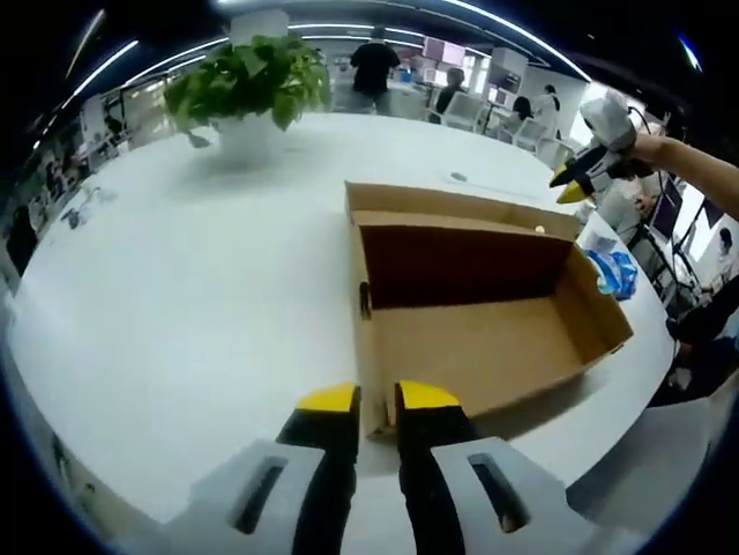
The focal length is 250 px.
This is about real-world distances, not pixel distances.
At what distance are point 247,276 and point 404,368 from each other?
0.649 feet

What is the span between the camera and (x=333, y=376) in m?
0.20

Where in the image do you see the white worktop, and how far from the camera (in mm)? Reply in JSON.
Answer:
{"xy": [173, 301], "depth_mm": 213}

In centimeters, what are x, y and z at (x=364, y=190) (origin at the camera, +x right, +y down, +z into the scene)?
(-2.0, -12.0, 32.9)

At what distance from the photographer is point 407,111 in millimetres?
2448

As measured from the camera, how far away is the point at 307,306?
24.0cm

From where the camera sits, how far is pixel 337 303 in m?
0.25

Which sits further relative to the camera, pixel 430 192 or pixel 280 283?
pixel 430 192

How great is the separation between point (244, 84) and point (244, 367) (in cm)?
43.1

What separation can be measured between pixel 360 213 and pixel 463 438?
0.31 meters

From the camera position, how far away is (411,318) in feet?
0.81

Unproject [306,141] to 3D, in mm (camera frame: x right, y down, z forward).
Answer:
(-191, -356, 562)

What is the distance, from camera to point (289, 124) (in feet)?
1.12

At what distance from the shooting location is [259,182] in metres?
0.40

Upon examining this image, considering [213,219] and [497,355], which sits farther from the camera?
[213,219]

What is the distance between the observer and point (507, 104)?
2660mm

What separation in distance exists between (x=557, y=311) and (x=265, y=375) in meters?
0.36
